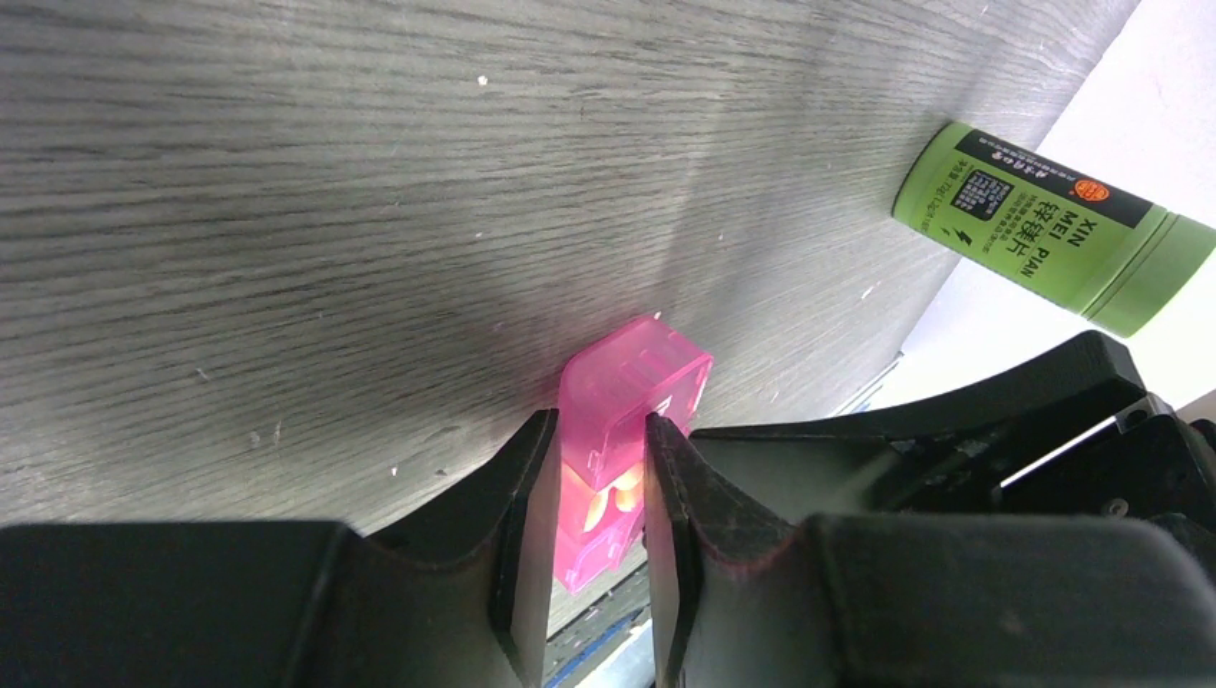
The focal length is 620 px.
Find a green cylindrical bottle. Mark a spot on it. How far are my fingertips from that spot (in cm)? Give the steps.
Where the fingertips would meet: at (594, 421), depth ≈ 14.9 cm
Green cylindrical bottle: at (1061, 232), depth ≈ 24.0 cm
Forward = object depth - fingertip depth = 24.0 - 14.9 = 9.1 cm
Right of the fingertips ≈ 18.1 cm
Down from the fingertips ≈ -6.2 cm
Distance = √(forward² + right² + down²) = √(9.1² + 18.1² + (-6.2)²) = 21.2 cm
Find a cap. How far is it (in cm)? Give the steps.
Pixel: (1159, 271)
Edges: (1132, 258), (1174, 294)
Apparent size = √((1174 - 1132)² + (294 - 258)²) = 55 px
Real size ≈ 1.9 cm
Distance from the camera = focal length · real size / apparent size = 620 · 1.9 / 55 = 21.4 cm
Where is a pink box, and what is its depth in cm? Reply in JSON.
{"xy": [640, 373], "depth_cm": 14.5}
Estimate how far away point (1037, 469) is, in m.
0.17
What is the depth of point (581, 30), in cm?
9.5
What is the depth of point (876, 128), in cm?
21.2
